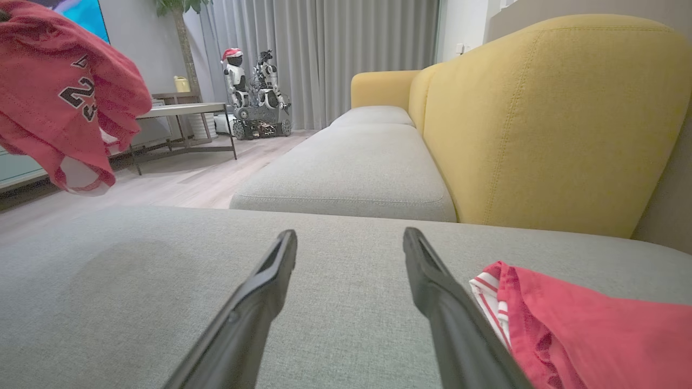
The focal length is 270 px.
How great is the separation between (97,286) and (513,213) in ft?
2.094

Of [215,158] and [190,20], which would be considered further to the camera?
[190,20]

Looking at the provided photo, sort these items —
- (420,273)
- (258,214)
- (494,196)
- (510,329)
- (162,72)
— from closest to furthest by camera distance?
1. (420,273)
2. (510,329)
3. (258,214)
4. (494,196)
5. (162,72)

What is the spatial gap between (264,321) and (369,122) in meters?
1.632

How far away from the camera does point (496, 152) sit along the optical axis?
48.2cm

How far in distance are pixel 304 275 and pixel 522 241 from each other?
29.1cm

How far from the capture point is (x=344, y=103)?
3613 mm

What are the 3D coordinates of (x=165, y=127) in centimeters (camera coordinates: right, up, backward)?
(-176.1, 86.5, -255.7)

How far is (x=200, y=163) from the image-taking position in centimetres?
227.3

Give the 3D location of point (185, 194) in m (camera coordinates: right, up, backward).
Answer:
(-0.970, 0.131, -1.602)

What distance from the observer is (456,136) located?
697mm

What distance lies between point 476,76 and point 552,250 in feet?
1.414

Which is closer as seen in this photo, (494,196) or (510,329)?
(510,329)

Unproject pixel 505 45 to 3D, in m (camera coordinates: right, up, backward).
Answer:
(0.301, 0.322, -0.490)

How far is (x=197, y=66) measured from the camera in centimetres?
327.1

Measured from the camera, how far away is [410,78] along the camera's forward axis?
251.9 centimetres

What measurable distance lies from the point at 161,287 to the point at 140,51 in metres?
3.378

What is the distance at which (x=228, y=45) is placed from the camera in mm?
3469

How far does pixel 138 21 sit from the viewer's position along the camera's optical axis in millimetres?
2483

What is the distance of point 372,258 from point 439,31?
11.511 ft

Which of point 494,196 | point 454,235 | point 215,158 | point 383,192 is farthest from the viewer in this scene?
point 215,158

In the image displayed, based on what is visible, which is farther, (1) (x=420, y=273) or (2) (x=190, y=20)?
(2) (x=190, y=20)

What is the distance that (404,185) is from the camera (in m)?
0.628
